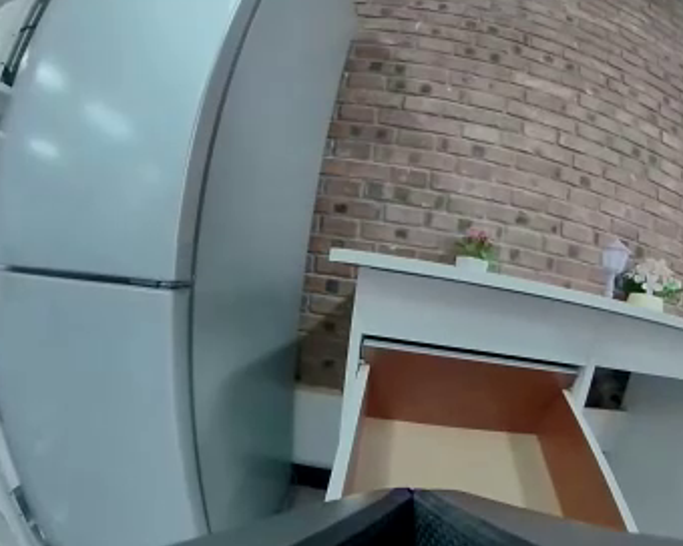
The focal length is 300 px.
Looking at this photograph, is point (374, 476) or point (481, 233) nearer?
point (374, 476)

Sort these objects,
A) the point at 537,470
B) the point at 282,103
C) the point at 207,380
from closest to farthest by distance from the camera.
the point at 537,470, the point at 207,380, the point at 282,103

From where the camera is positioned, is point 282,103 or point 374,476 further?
point 282,103

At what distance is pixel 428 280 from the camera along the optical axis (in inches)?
13.34

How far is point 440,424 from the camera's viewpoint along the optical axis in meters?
0.393

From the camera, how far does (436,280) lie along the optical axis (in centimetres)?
33.7

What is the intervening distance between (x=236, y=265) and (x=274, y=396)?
389 mm

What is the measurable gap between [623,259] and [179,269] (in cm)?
92.6

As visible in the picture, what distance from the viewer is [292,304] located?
0.808m

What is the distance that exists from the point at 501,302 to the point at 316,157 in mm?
661

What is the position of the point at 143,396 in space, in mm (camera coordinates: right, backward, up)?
(-259, -352, -142)

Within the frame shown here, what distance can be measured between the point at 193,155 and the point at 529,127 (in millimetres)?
944

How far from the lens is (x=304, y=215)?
0.813 metres

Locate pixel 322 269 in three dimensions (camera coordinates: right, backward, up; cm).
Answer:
(-5.8, -93.9, 1.0)

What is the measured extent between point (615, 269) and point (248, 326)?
2.868 ft

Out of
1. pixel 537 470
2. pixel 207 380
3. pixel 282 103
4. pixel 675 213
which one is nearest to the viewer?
pixel 537 470

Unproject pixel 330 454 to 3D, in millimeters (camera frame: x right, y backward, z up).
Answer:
(-57, -874, -572)

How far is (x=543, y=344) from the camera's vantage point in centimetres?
31.4

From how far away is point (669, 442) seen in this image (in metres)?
0.439

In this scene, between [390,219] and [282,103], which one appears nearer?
[282,103]

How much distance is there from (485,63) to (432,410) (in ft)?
3.497

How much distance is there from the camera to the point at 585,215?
0.791 m

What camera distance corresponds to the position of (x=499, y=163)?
2.789 feet
